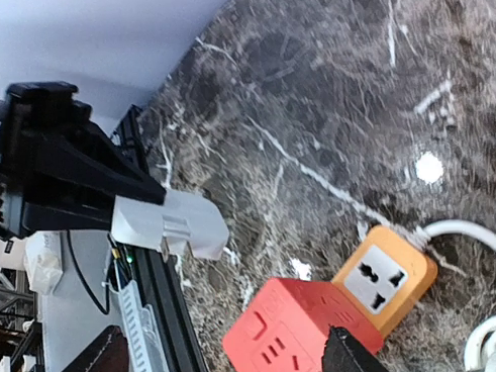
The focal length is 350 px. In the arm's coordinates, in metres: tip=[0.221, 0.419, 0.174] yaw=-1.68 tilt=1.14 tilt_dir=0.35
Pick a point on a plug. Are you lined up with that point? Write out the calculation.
Plug: pixel (387, 275)
Spot straight below the gripper: (382, 333)
Offset right in the picture ≈ 0.005 m
Offset up in the picture ≈ 0.037 m
Picture right, in the arm's axes = (cos(yaw), sin(yaw)) = (cos(-1.68), sin(-1.68)) = (-0.109, -0.994)
Picture up, in the arm's axes = (-sin(yaw), cos(yaw)) = (0.994, -0.109)
Move = offset right × picture right + offset up × picture up = 0.005 × (-0.109, -0.994) + 0.037 × (0.994, -0.109) = (0.036, -0.009) m
Target = tip + move = (0.221, 0.419) + (0.036, -0.009) = (0.257, 0.410) m
Length of the move = √(0.036² + (-0.009)²) = 0.037 m
Lined up (within 0.02 m)? 0.037 ≥ 0.02, so no
